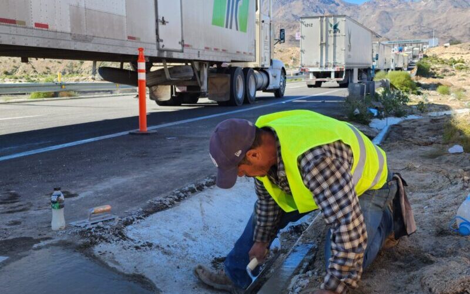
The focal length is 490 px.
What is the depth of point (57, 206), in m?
3.74
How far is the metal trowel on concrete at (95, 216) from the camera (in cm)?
396.3
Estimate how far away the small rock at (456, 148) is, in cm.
734.0
